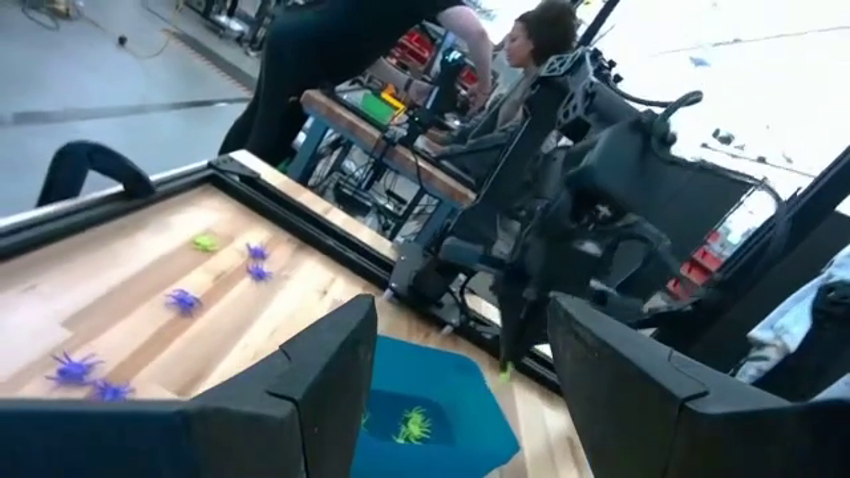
hand-cam up/down offset from the gripper's centerline to the purple spider at (x=72, y=371) - 14 centimeters down
the purple spider at (x=72, y=371) left-right relation to gripper - left
